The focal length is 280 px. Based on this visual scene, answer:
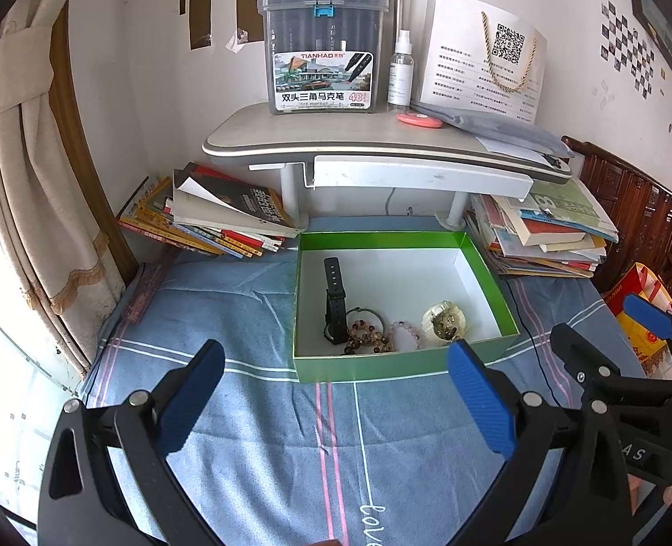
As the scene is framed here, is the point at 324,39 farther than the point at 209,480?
Yes

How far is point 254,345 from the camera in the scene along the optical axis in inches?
13.86

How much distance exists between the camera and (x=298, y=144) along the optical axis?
0.227m

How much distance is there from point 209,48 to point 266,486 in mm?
643

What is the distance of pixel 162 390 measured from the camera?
68mm

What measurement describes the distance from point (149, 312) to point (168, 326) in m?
0.052

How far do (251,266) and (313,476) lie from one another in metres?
0.333

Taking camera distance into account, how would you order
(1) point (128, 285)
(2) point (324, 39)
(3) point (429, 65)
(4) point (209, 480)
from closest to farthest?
(4) point (209, 480) → (2) point (324, 39) → (3) point (429, 65) → (1) point (128, 285)

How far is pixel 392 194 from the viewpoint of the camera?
0.579 metres

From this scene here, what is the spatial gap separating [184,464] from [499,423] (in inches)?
13.06

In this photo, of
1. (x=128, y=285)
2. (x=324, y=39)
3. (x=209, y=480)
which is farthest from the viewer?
(x=128, y=285)

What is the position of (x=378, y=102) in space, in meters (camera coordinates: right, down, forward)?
(0.057, -0.224, 0.310)

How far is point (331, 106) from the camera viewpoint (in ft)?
0.998

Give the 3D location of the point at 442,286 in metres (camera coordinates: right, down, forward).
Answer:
(0.175, 0.023, 0.431)

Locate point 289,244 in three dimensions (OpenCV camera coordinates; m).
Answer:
(-0.084, -0.052, 0.492)

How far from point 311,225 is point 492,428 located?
0.519 m

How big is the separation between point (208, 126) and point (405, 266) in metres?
0.447

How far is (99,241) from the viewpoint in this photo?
0.947 ft

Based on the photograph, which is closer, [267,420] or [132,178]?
[267,420]

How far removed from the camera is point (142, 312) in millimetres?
372

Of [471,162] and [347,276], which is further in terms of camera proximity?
[347,276]

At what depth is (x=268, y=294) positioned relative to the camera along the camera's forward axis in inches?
16.21

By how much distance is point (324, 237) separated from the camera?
0.411 m
